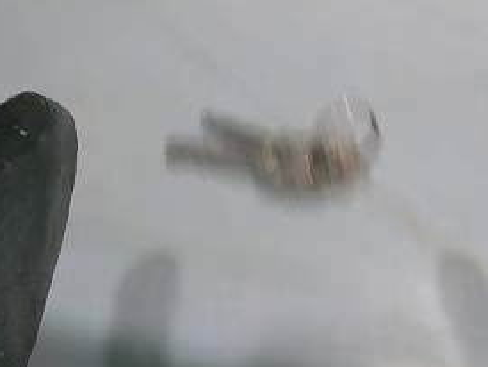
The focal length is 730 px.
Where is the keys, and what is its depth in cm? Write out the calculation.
Location: (284, 150)
Edges: (168, 163), (379, 143)
Span in the image = sqrt((379 - 168)^2 + (163 - 143)^2) = 212 px
True span ≈ 7.2 cm
Depth = focal length * true span / span in the image = 730 * 7.2 / 212 = 24.8 cm
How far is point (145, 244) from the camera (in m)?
0.21
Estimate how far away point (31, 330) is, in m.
0.09
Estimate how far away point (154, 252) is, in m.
0.21
